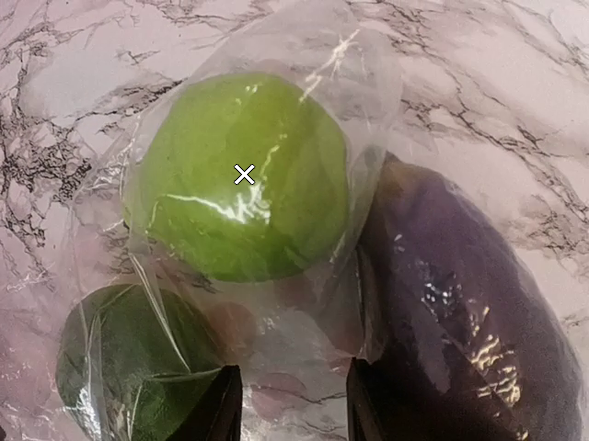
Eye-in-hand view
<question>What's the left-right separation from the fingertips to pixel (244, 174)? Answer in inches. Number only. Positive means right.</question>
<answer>-0.6</answer>
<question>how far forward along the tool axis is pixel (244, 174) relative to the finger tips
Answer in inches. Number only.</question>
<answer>1.1</answer>
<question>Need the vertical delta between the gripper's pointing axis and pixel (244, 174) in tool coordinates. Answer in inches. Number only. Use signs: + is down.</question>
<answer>-2.3</answer>
